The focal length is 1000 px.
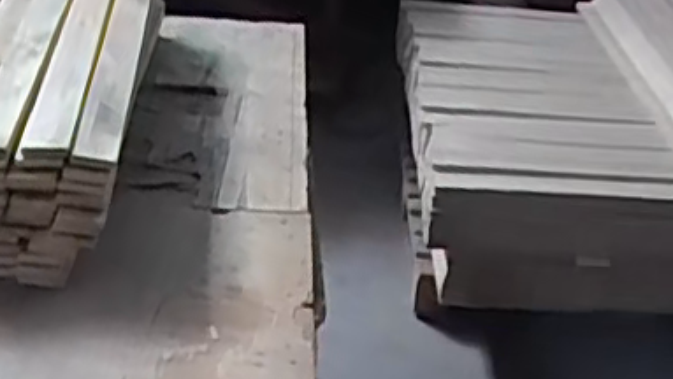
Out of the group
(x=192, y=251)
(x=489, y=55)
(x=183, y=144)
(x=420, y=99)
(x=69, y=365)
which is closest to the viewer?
(x=69, y=365)

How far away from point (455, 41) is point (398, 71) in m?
0.33

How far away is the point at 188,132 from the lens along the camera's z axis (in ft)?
5.35

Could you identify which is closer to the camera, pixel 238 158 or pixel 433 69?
pixel 238 158

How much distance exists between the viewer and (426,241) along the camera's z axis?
6.795ft

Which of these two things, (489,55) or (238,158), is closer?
(238,158)

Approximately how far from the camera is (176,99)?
1.73 meters

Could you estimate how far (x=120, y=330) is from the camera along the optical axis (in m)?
1.22

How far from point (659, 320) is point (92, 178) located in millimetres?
1436

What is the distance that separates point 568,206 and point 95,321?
1.12 meters

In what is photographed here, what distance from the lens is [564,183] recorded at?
2102mm

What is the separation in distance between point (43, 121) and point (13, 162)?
0.07 metres

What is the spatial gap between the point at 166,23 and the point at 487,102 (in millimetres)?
888

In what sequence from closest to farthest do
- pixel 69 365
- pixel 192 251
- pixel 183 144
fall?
pixel 69 365 → pixel 192 251 → pixel 183 144

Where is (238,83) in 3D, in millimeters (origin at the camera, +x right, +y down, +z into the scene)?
(-171, -185, 1746)

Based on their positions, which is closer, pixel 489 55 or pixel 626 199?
pixel 626 199

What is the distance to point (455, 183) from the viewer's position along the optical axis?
2.05 metres

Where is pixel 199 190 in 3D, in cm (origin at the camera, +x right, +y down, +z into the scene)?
(-20.4, 0.1, 149.7)

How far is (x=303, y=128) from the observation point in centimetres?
167.7

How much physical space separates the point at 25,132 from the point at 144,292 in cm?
24.5

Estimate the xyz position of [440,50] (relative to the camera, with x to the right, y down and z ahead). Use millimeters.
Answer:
(275, -371, 2650)

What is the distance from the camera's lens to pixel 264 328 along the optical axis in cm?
122.8

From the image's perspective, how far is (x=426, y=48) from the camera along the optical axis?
2.61m
